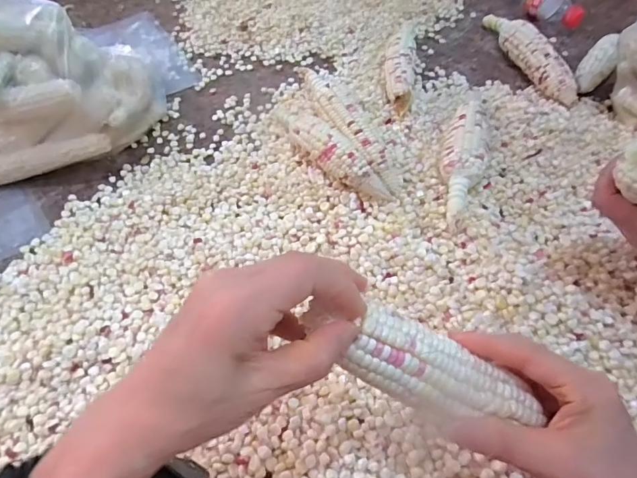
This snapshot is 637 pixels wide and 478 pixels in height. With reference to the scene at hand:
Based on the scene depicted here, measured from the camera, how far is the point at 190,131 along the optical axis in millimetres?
601

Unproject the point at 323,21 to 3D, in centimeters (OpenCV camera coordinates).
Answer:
(0.9, -36.8, 71.6)

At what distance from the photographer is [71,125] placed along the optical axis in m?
0.520

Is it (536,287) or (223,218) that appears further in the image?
(223,218)

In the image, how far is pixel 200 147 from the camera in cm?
58.2

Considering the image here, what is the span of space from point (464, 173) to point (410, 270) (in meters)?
0.131

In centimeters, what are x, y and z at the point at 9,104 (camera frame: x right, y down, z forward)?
(-34.0, -14.8, 46.8)

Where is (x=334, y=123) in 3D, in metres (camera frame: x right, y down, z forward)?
(0.019, -0.141, 0.513)

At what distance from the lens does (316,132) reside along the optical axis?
482mm

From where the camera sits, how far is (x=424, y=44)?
700mm

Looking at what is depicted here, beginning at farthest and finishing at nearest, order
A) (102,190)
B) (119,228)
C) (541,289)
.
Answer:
(102,190)
(119,228)
(541,289)

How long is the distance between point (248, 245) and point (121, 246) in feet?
0.476

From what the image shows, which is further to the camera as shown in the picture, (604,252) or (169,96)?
(169,96)

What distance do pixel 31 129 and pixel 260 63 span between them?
0.335 metres

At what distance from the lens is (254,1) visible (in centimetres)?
76.1

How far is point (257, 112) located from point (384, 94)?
0.594ft

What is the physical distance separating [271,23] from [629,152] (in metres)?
0.591

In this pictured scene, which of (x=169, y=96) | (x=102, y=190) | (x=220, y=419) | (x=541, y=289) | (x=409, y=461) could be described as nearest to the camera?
(x=220, y=419)

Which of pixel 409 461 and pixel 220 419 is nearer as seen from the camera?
pixel 220 419

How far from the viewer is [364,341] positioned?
0.672 feet

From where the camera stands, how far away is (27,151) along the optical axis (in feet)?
1.640

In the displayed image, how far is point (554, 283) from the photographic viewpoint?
421 millimetres

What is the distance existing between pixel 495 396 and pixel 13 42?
60.0 cm
